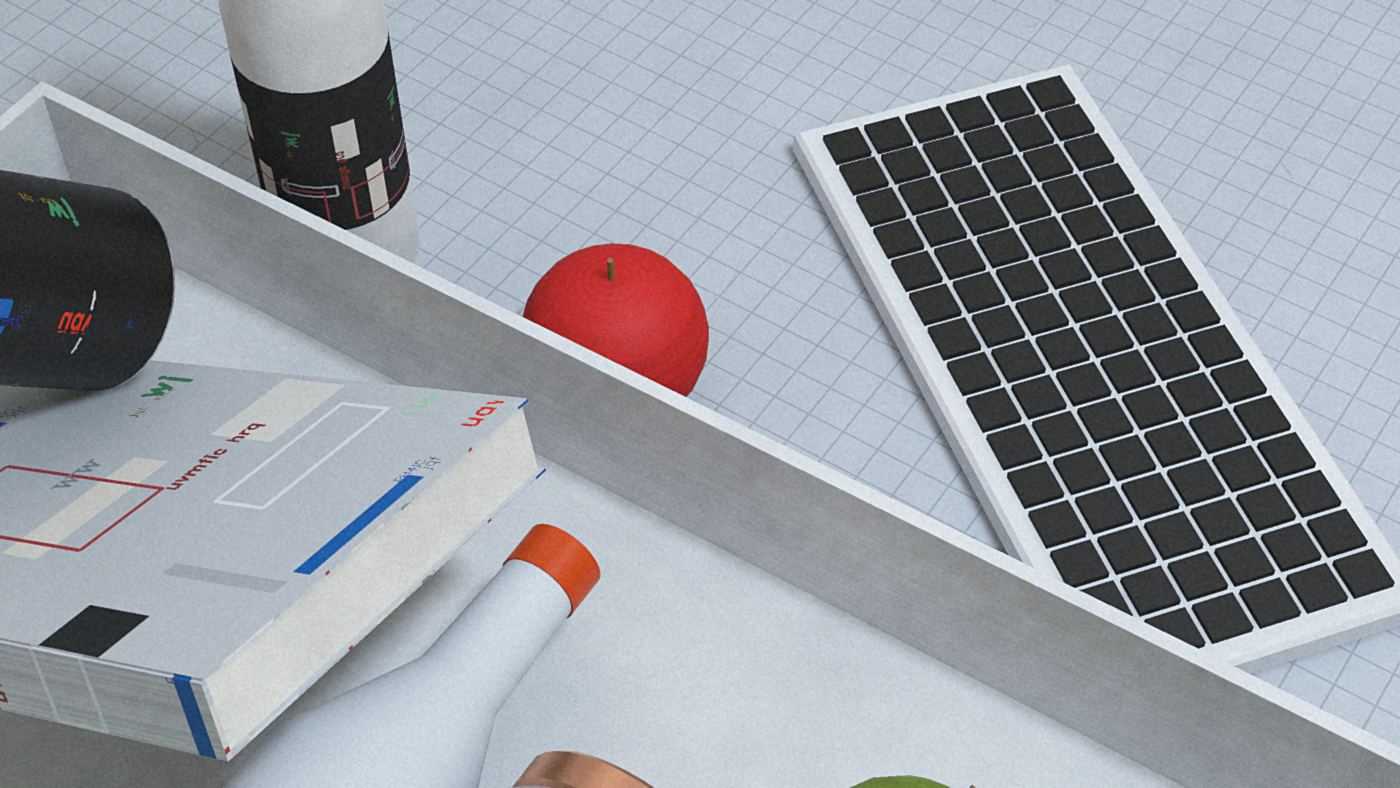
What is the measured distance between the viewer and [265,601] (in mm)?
637

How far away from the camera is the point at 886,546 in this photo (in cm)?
75.5

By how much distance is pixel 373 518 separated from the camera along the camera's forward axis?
0.670 meters

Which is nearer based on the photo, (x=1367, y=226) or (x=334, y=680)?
(x=334, y=680)

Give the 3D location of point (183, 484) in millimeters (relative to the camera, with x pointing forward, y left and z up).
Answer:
(716, 169, -30)

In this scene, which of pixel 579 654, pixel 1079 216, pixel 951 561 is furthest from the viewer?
pixel 1079 216

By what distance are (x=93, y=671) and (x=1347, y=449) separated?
18.96 inches

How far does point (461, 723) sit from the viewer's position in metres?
0.710

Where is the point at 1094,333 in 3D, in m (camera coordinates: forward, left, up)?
(0.865, -0.155, 0.024)

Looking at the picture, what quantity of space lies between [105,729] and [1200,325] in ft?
1.486

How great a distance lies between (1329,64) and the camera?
0.985 meters

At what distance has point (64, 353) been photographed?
2.462 ft

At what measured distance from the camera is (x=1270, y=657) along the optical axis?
2.558ft

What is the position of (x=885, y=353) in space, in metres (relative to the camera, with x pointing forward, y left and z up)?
(0.881, -0.074, 0.016)

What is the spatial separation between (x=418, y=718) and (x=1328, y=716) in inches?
11.31

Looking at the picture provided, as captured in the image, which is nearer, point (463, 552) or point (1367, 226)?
point (463, 552)

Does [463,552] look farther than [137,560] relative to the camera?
Yes

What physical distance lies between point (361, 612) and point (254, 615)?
4.2cm

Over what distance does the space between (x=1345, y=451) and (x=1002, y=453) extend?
5.40 inches

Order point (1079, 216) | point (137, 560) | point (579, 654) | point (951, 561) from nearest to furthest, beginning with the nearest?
point (137, 560) → point (951, 561) → point (579, 654) → point (1079, 216)

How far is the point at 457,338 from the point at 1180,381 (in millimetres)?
279

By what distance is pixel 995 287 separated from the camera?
2.888ft

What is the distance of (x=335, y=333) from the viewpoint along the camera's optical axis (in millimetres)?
871
